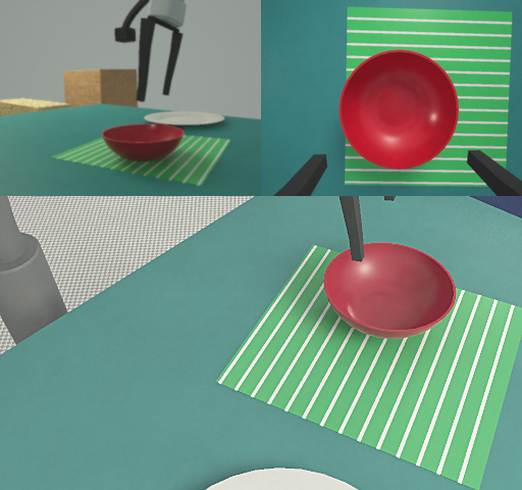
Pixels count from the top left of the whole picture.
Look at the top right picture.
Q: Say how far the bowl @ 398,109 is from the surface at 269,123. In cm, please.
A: I'd say 21.2 centimeters.
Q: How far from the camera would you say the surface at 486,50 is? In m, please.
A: Depth: 0.220 meters.
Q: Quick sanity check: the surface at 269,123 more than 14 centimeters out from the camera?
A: yes
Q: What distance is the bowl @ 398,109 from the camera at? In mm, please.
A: Roughly 209 millimeters.
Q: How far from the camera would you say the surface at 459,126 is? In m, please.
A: Close to 0.220 meters.
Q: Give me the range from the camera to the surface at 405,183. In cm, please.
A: I'd estimate 21.6 centimeters.
